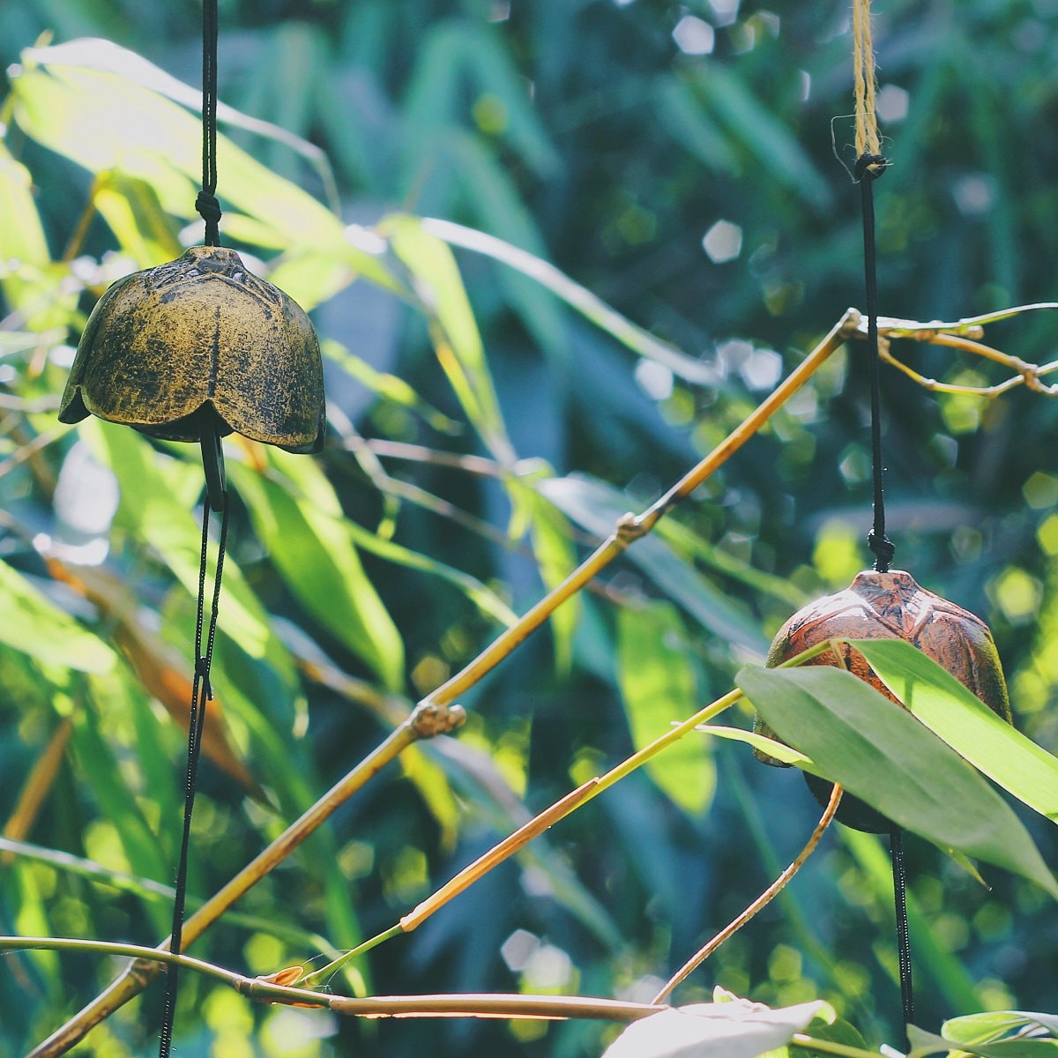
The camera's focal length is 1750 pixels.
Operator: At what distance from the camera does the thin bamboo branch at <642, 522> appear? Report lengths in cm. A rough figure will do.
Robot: Around 45 cm
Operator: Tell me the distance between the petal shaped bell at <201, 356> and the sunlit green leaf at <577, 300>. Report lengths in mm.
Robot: Around 237 mm
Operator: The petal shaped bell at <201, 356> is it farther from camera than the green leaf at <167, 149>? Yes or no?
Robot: No
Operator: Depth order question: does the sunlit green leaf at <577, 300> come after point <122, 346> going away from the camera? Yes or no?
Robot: Yes
